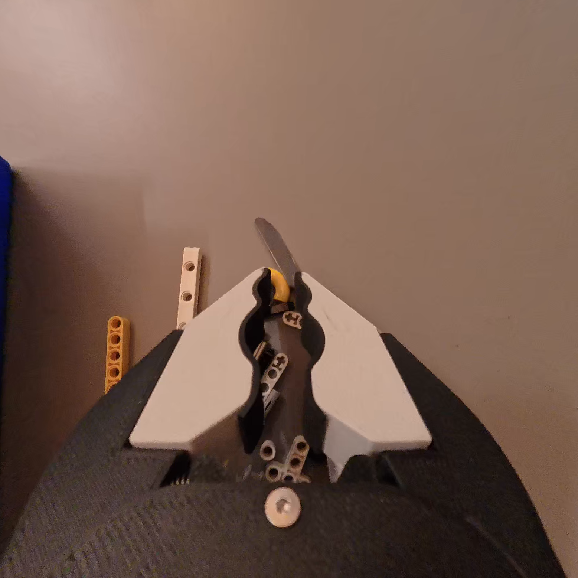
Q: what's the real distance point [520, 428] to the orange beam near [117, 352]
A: 21.4 centimeters
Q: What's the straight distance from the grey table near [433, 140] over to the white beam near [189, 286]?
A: 17.2 centimeters
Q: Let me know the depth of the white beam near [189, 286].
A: 15.5 centimeters
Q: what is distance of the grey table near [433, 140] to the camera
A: 19.1 centimeters
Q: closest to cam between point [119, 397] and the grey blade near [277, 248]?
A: point [119, 397]
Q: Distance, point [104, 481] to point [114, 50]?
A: 24.1 centimeters
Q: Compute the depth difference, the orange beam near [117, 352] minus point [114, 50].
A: -4.4 centimeters
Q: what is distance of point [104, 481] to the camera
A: 5.5 centimeters
